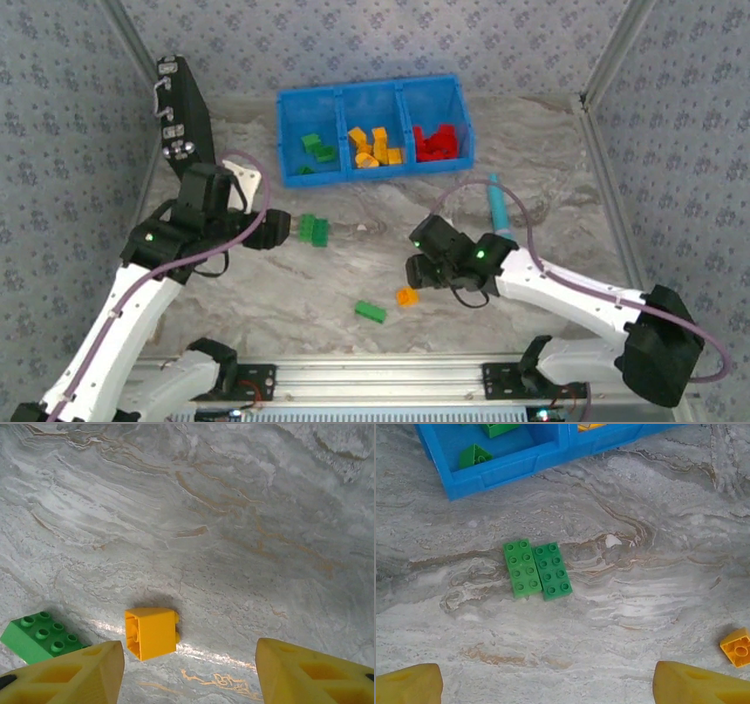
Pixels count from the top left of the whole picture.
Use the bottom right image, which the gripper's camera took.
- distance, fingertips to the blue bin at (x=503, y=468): 28 centimeters.
